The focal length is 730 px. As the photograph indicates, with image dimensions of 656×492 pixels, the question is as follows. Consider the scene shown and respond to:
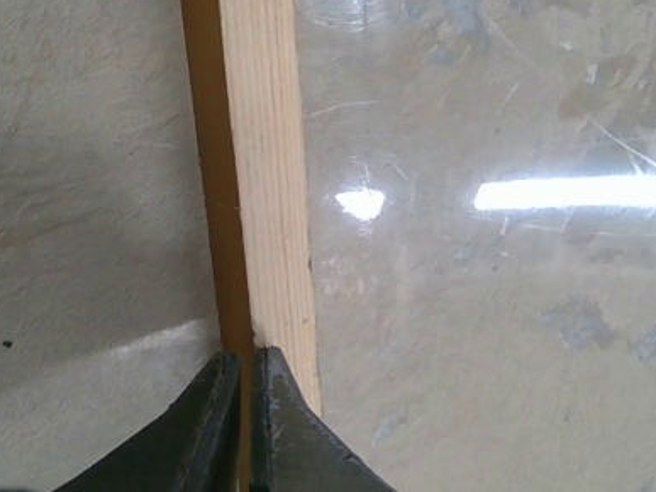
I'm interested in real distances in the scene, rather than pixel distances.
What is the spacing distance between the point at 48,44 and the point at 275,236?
0.057 meters

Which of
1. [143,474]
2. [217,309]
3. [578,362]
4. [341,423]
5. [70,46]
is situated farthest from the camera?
[578,362]

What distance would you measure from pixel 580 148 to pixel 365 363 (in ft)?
0.278

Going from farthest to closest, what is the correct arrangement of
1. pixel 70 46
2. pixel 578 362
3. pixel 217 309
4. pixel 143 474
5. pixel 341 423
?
pixel 578 362
pixel 341 423
pixel 217 309
pixel 70 46
pixel 143 474

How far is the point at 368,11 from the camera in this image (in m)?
0.160

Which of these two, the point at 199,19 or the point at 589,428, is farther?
the point at 589,428

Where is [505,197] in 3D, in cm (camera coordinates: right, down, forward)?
(4.7, -1.3, 19.7)

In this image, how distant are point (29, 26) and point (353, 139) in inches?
2.89

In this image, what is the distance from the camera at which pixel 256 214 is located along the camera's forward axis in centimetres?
14.6

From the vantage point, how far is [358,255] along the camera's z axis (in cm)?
17.8

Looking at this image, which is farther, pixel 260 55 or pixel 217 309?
pixel 217 309

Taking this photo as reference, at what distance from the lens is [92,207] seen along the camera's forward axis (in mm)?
142

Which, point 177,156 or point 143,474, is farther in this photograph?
point 177,156

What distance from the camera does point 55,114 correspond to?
134 mm

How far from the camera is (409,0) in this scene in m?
0.164

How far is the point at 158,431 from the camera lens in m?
0.096

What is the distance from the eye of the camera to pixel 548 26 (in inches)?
7.34

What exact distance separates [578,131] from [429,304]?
0.063 meters

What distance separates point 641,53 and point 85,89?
0.500 ft

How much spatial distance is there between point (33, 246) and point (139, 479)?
74mm

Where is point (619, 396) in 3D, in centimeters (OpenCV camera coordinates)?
(9.8, 5.0, 25.1)

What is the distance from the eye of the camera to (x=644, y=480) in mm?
275

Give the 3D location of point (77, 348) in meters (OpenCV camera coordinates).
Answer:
(-0.053, 0.021, 0.150)
